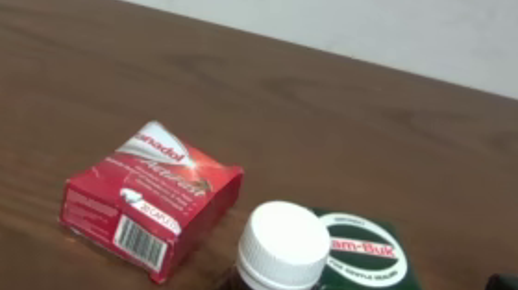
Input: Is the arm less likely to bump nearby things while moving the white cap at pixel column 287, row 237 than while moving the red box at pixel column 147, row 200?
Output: yes
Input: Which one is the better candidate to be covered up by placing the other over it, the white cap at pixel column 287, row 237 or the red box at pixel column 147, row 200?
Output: the white cap
